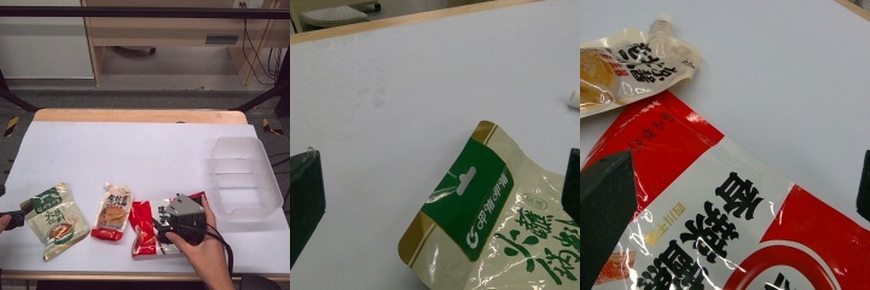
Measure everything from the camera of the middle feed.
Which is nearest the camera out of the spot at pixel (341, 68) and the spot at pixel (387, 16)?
spot at pixel (341, 68)
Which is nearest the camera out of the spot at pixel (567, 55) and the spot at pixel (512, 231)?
spot at pixel (512, 231)
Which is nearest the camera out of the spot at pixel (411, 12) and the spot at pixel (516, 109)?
spot at pixel (516, 109)
